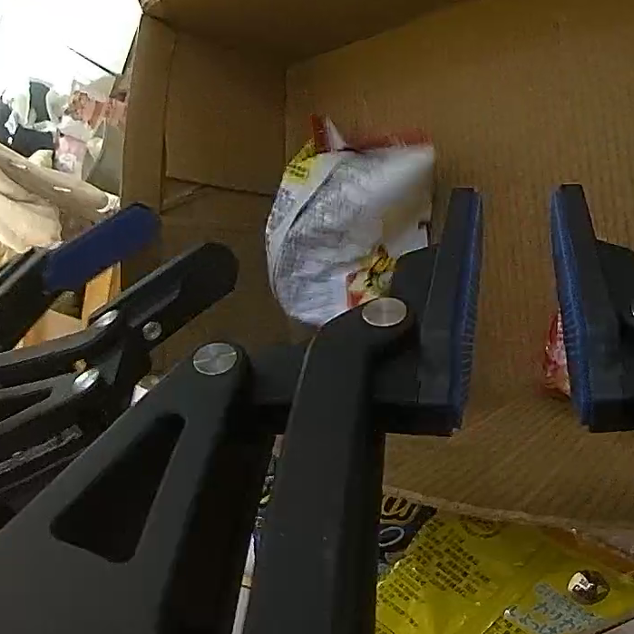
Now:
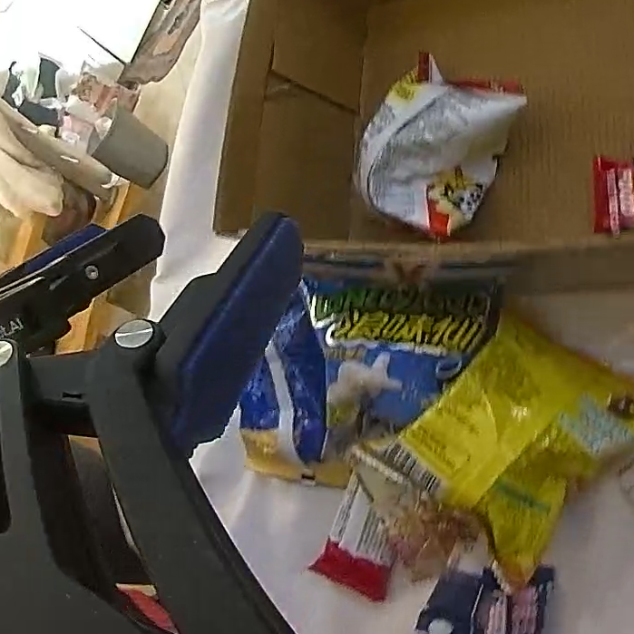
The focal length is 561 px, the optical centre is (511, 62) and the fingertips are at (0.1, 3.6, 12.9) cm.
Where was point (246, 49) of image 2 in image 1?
[130, 158]
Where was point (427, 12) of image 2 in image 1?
[356, 68]
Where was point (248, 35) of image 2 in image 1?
[131, 141]
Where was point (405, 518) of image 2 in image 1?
out of view
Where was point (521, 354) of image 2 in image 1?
[467, 536]
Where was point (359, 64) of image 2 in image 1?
[281, 141]
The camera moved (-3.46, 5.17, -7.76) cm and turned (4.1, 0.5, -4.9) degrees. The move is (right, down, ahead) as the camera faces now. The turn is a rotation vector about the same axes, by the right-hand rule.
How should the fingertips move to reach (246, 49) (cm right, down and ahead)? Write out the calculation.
Match in image 1: (130, 158)
Lens distortion: too large to triangulate
Depth by eye ≈ 28.6 cm
Right of the camera ≈ -14.7 cm
Down from the camera ≈ -0.7 cm
Offset = (right, down, depth) - fingertips = (-14.7, -0.7, 28.6) - (0.1, 3.6, 12.9) = (-14.8, -4.3, 15.7) cm
If I closed now, would that point be between the fingertips? no
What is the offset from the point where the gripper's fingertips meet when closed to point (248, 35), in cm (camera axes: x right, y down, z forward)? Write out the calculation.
Match in image 1: (131, 141)
Lens distortion: too large to triangulate
Depth by eye ≈ 28.9 cm
Right of the camera ≈ -14.8 cm
Down from the camera ≈ -1.5 cm
Offset = (right, down, depth) - fingertips = (-14.8, -1.5, 28.9) - (0.1, 3.6, 12.9) = (-14.9, -5.1, 16.0) cm
If I closed now, would that point be between the fingertips? no
